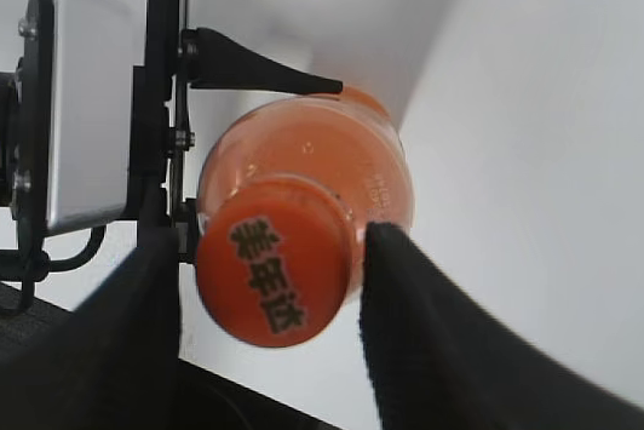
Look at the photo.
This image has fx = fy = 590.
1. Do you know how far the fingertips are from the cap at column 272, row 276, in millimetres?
13
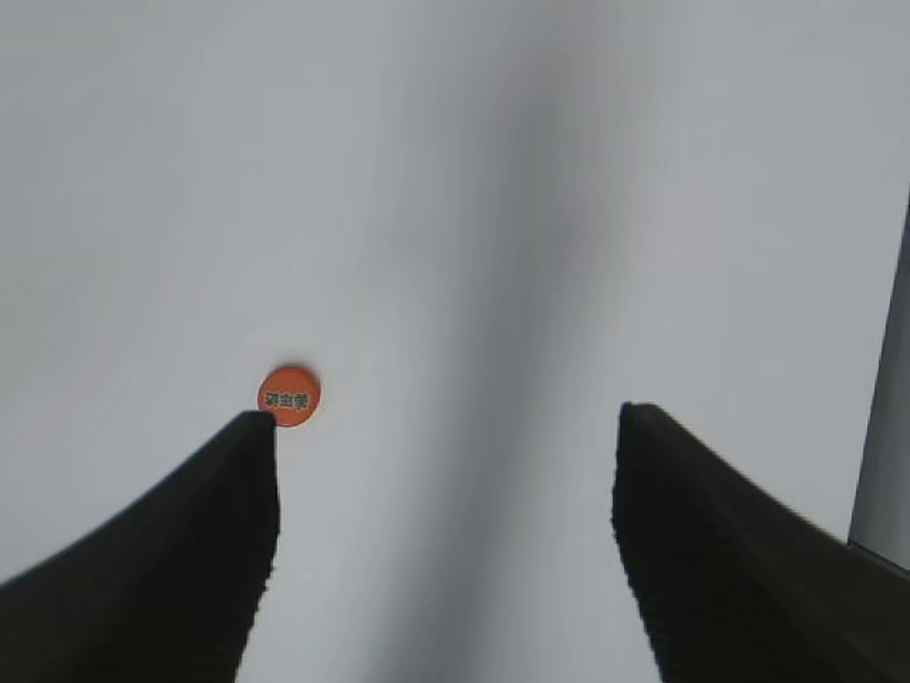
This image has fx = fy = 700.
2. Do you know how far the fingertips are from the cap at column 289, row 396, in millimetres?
250
